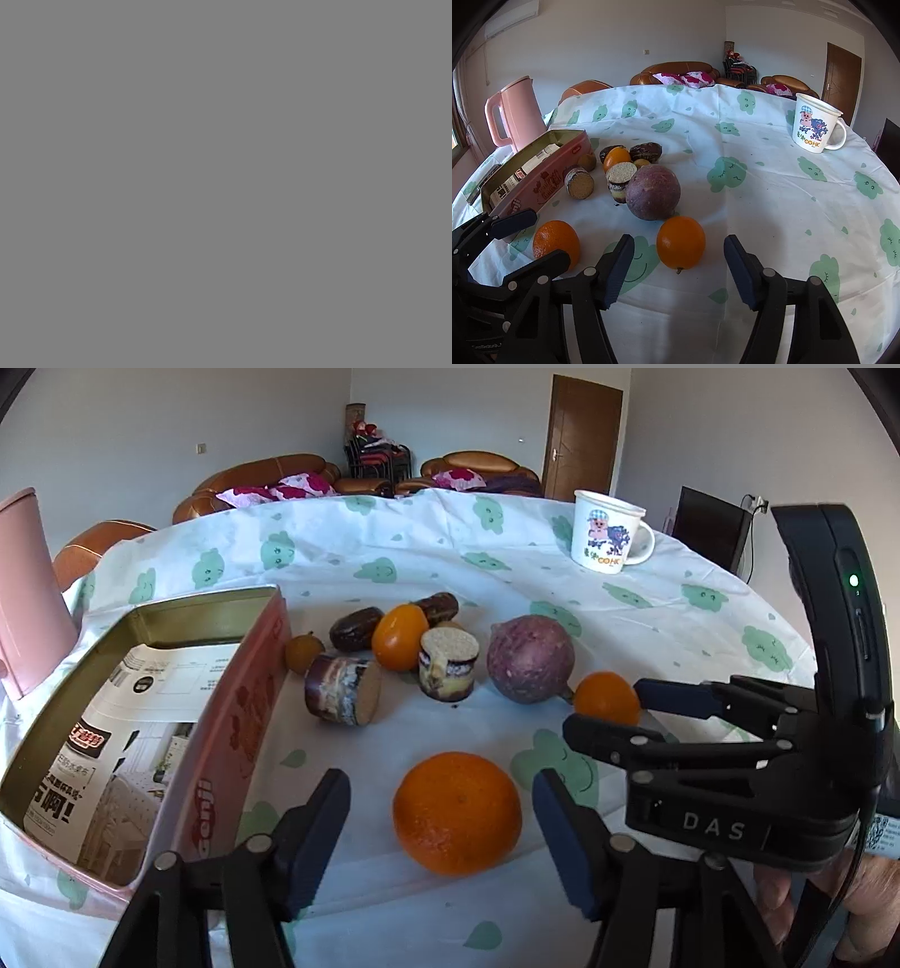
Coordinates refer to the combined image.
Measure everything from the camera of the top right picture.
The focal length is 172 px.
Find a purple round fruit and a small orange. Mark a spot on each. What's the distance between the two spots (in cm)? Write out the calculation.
Purple round fruit: at (653, 192), depth ≈ 12.7 cm
Small orange: at (681, 243), depth ≈ 11.1 cm
Offset across the image ≈ 4.0 cm
Depth offset = 12.7 - 11.1 = 1.6 cm
Total distance = √(offset across the image² + depth offset²) = √(4.0² + 1.6²) = 4.3 cm
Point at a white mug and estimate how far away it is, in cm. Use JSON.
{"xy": [813, 123], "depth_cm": 21.5}
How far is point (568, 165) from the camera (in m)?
0.206
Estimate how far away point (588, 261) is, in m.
0.127
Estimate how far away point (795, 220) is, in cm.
14.6
